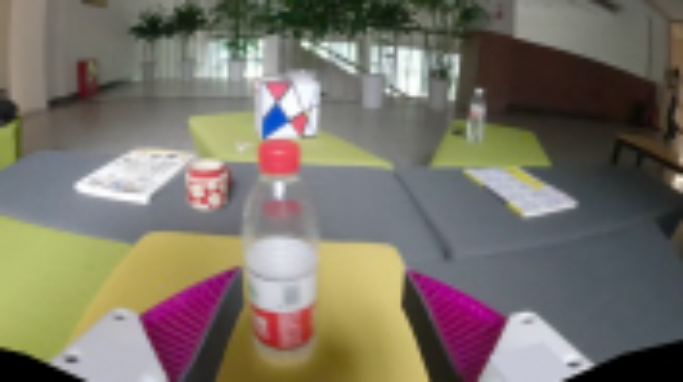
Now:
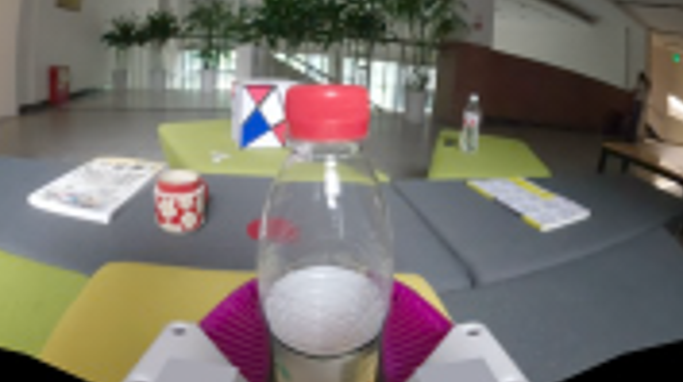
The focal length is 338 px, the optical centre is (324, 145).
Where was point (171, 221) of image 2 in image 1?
[200, 201]
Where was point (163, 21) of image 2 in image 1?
[190, 13]
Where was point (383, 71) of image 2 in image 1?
[409, 59]
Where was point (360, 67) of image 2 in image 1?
[386, 55]
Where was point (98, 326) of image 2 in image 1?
[141, 276]
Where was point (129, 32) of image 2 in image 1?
[156, 25]
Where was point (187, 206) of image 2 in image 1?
[213, 188]
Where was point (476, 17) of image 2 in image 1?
[497, 6]
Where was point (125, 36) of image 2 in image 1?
[152, 29]
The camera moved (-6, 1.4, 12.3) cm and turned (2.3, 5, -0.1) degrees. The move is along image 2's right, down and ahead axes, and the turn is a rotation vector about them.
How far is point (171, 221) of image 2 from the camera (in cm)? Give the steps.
Match in image 1: (200, 201)
Lens distortion: too large to triangulate
Depth by eye ≈ 52.6 cm
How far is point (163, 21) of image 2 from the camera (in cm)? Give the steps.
Match in image 1: (190, 13)
Lens distortion: too large to triangulate
Depth by eye ≈ 539.4 cm
